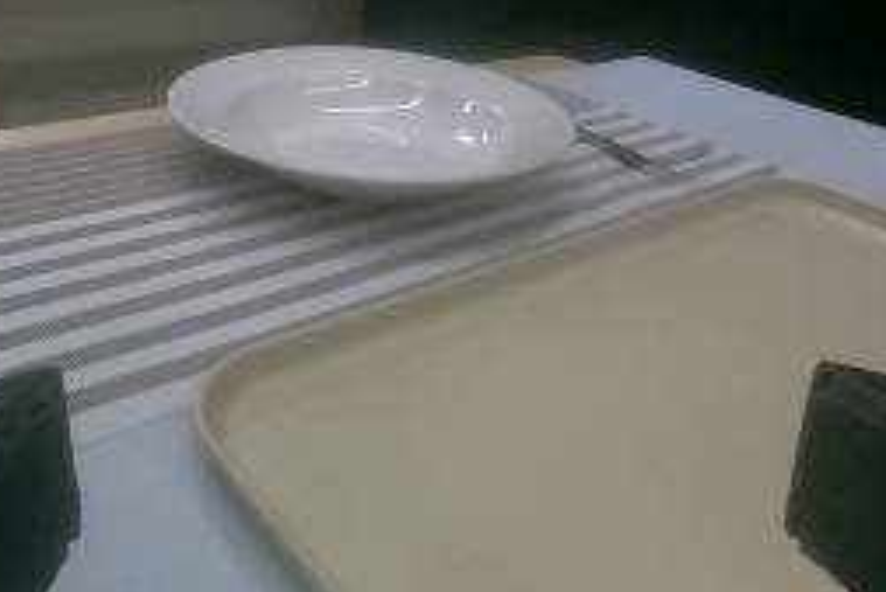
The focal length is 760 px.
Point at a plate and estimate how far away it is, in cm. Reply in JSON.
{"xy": [376, 124], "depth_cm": 45.3}
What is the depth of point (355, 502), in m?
0.209
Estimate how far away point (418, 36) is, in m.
1.419
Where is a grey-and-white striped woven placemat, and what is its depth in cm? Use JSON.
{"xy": [127, 253], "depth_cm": 31.9}
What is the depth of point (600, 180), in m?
0.424
